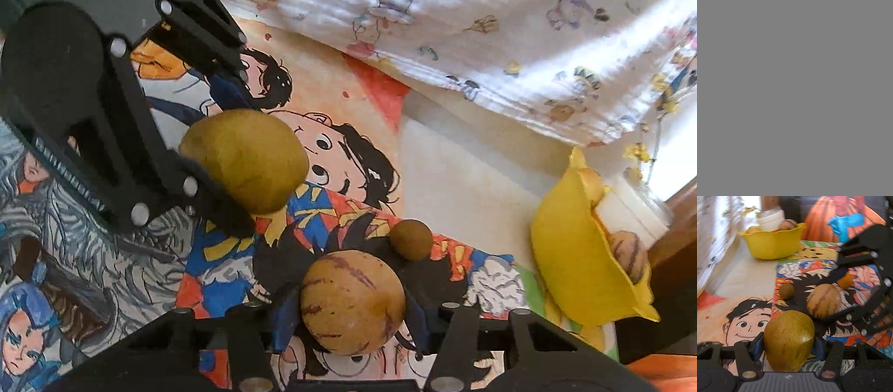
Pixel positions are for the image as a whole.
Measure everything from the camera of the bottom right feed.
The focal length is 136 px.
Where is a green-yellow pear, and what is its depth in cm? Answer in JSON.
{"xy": [789, 341], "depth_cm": 11.6}
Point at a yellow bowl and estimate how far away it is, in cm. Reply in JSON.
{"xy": [772, 244], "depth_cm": 34.5}
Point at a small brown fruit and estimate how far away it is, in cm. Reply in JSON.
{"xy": [786, 290], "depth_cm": 23.9}
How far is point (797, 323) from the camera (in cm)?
12.7
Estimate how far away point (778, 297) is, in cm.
25.3
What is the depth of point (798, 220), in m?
0.665
